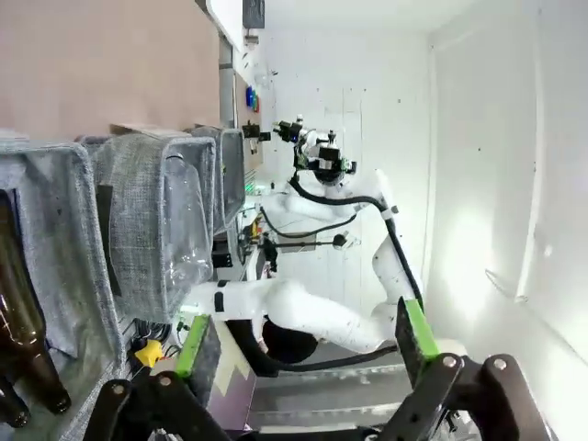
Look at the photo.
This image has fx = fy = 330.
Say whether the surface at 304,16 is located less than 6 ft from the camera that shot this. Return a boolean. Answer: False
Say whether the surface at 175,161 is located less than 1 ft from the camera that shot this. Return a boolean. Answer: False
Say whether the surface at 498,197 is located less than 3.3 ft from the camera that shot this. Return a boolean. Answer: False
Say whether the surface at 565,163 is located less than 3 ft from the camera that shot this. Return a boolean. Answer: False
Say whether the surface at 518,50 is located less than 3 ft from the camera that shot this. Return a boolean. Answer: False
